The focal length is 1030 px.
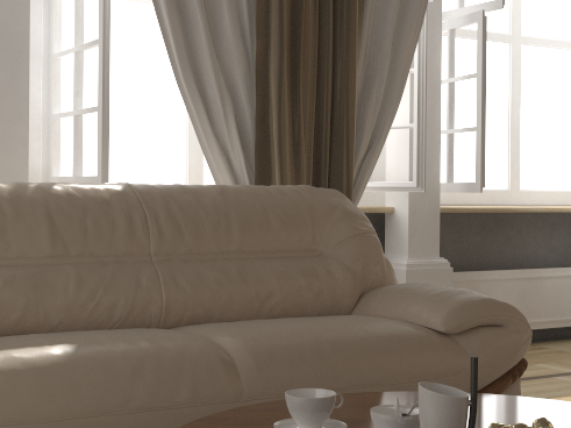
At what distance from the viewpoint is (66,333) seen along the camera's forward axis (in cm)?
287

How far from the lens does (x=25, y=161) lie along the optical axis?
165 inches

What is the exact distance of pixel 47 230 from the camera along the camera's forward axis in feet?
10.2

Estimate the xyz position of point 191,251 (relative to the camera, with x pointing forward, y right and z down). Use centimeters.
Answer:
(332, -30, 12)

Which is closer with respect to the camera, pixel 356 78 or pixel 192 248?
pixel 192 248

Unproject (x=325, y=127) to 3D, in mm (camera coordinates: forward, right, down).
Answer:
(4403, 170, -371)

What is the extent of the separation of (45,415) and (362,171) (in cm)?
241

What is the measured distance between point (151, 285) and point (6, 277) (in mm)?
440

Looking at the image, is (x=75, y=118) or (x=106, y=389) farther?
(x=75, y=118)

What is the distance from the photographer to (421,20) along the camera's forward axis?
4.75 meters

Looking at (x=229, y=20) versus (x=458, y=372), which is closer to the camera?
(x=458, y=372)

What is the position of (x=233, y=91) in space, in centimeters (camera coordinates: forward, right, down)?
(429, -22, -51)

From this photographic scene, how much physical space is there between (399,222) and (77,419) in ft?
9.74

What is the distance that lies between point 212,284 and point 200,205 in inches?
11.7

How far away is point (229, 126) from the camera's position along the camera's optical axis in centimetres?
424

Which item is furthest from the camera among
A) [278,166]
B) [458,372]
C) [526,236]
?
[526,236]

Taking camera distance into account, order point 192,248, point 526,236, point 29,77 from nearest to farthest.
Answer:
1. point 192,248
2. point 29,77
3. point 526,236

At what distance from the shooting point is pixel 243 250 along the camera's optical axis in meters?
3.42

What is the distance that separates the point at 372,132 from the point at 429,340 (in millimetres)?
1729

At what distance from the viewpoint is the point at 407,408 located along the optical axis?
6.26 ft

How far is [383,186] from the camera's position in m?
5.11

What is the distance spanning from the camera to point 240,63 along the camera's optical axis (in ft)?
13.9

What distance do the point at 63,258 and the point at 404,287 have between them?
1.12 metres
